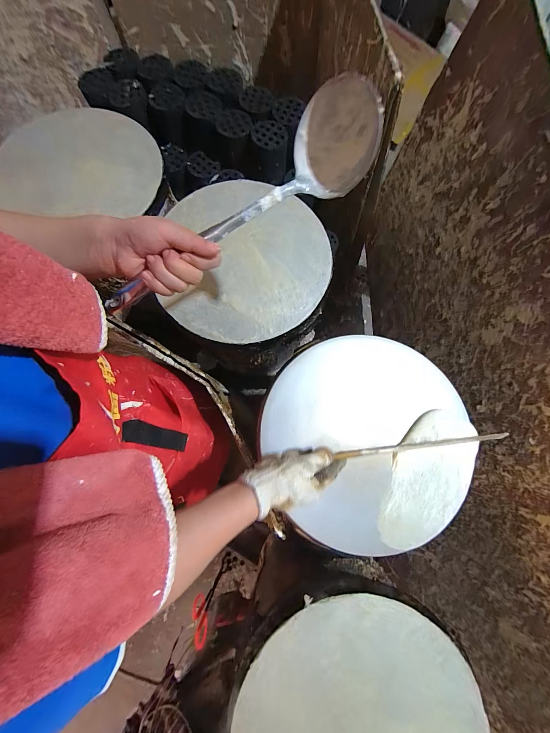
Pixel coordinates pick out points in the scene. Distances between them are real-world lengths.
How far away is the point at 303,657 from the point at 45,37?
177.8 centimetres

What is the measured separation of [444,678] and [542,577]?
0.892ft

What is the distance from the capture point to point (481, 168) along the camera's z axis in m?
0.682

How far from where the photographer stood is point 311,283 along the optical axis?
1.865 ft

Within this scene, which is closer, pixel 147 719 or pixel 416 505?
pixel 416 505

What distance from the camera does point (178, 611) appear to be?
48.23 inches

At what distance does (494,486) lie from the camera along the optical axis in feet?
2.022

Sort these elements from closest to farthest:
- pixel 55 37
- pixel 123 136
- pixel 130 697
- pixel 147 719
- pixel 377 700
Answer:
pixel 377 700
pixel 123 136
pixel 147 719
pixel 55 37
pixel 130 697

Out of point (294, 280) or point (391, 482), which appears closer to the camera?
point (391, 482)

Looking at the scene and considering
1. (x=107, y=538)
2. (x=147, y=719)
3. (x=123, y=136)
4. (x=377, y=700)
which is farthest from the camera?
(x=147, y=719)

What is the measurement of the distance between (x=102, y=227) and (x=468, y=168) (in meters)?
0.920

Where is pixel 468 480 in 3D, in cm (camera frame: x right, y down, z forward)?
(35.0, 20.6, 48.9)

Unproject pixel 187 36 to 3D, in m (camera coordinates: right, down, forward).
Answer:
(-0.310, -1.161, 0.949)

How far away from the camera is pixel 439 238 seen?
824 mm

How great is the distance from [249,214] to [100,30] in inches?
45.33

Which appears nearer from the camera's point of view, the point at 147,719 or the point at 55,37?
the point at 147,719

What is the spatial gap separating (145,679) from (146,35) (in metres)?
2.571

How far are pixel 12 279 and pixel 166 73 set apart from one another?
3.213 feet

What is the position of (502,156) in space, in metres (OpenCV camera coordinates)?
(0.528, -0.488, 0.626)

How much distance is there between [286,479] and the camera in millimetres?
363

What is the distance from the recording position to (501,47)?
665 mm

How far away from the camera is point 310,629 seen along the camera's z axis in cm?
42.9

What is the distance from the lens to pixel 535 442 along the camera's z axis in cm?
52.8
